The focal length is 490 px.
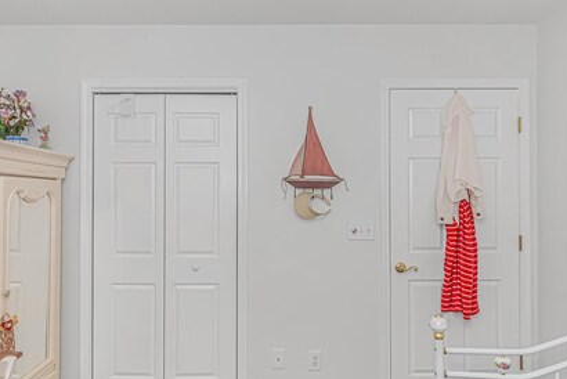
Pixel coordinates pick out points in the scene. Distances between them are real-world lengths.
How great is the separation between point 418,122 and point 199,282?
1.72 meters

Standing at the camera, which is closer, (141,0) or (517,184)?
(141,0)

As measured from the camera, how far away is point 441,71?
3198 millimetres

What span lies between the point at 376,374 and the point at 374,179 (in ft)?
4.00

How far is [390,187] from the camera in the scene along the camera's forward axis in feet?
10.5

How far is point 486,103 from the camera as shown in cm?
323

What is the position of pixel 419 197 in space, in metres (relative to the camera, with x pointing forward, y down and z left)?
(3.22, 0.05, -0.85)

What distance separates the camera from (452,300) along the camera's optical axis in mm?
3061

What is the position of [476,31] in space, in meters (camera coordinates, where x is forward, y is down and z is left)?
(3.21, -1.00, -1.20)

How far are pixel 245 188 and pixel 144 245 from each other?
75cm

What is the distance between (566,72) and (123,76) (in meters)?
2.61

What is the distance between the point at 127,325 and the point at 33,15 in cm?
199

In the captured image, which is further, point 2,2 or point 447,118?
point 447,118

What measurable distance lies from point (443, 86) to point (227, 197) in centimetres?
153

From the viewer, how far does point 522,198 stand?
3.24 m

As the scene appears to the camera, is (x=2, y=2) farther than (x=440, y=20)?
No

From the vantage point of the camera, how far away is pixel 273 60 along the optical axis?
3.12 m

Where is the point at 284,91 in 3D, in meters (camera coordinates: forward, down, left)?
(3.12, -0.62, 0.00)

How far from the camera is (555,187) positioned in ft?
10.0

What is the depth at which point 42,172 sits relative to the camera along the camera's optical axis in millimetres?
2631

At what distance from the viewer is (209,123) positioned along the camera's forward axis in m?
3.14
